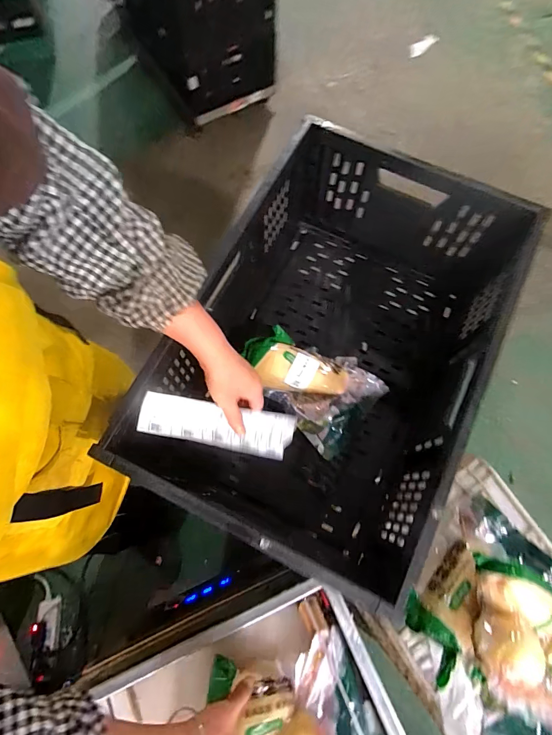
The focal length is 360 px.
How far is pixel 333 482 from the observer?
622 mm

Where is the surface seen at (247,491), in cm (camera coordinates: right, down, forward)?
(-4.9, 21.4, 61.2)

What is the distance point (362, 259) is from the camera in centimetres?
76.2

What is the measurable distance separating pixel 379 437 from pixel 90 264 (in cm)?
51.2

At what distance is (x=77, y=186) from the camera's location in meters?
0.296

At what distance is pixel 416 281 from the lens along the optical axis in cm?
75.3

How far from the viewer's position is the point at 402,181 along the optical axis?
607 mm

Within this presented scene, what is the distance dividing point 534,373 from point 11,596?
187.4 cm

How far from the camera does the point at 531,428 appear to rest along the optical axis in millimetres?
1305

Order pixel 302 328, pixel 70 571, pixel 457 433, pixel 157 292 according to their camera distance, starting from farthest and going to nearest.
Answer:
pixel 70 571, pixel 302 328, pixel 457 433, pixel 157 292

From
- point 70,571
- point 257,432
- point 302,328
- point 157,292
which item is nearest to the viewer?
point 157,292

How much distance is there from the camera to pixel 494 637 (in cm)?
46.0

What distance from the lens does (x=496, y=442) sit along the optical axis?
48.04 inches

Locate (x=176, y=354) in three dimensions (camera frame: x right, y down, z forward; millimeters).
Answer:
(-137, -17, 499)

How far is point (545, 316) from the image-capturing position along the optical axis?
4.866 ft

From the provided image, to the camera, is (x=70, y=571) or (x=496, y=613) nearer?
(x=496, y=613)

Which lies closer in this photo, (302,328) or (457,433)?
(457,433)

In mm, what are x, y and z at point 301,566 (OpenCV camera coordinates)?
(27, 217, 379)

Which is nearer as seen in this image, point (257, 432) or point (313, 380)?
point (257, 432)

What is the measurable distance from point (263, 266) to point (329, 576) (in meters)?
0.551

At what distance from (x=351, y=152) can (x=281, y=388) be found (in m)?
0.400

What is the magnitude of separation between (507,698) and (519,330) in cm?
130.2

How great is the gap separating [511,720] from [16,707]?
0.542m
